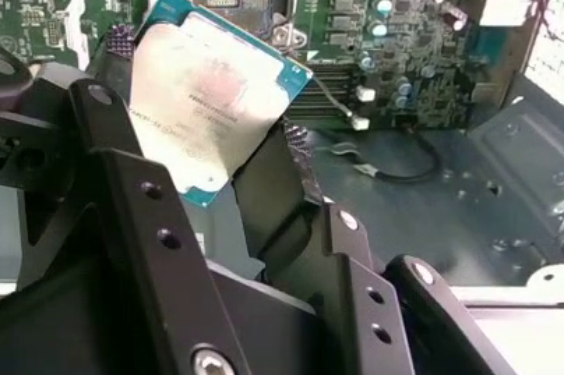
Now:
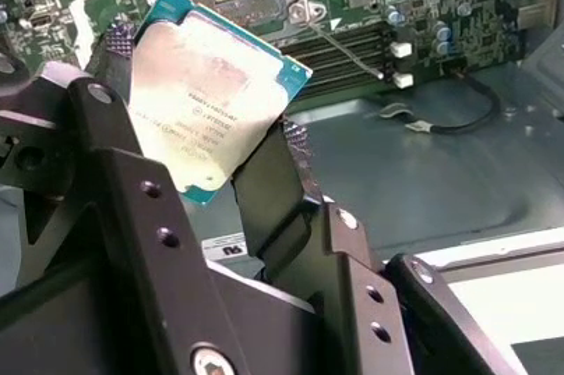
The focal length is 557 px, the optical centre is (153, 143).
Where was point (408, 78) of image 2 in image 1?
[365, 122]
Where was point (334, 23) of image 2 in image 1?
[311, 54]
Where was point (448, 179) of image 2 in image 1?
[384, 223]
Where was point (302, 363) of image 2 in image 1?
on the gripper
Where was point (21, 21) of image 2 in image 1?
out of view
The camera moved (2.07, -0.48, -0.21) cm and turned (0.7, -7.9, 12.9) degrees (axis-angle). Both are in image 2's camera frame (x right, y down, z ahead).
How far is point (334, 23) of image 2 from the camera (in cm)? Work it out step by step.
Match in image 1: (311, 54)
Lens distortion: small
Corrected for the turn = (311, 54) rotated by (-0.7, 7.9, -12.9) degrees = (372, 13)
Shift in x = 372 − 334 = 38 px
Pixels from centre = 372 − 153 = 219 px
Depth = (focal length × move right − pixels from centre × move ahead) / shift = (557 × 2.07 − 219 × (-0.21)) / 38 = (1152.99 − (-45.99)) / 38 = 1198.98 / 38 = 31.6 cm
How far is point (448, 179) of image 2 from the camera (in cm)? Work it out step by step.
Match in image 1: (384, 223)
Lens distortion: small
Corrected for the turn = (384, 223) rotated by (-0.7, 7.9, -12.9) degrees = (494, 169)
Shift in x = 494 − 448 = 46 px
Pixels from centre = 494 − 153 = 341 px
Depth = (focal length × move right − pixels from centre × move ahead) / shift = (557 × 2.07 − 341 × (-0.21)) / 46 = (1152.99 − (-71.61)) / 46 = 1224.6 / 46 = 26.6 cm
